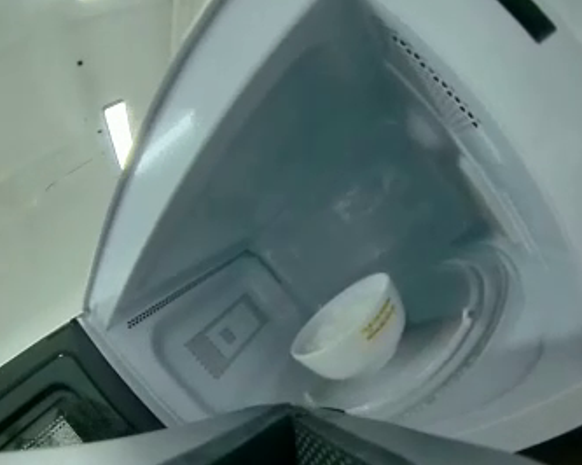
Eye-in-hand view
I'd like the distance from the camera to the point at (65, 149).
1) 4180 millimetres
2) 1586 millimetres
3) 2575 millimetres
3
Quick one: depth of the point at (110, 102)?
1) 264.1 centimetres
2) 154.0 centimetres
1
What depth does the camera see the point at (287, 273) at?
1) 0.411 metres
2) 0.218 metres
1
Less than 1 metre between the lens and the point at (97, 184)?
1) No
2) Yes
1
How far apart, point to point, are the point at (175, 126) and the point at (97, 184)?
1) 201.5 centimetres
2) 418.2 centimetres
2
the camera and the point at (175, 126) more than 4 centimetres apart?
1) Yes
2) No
1
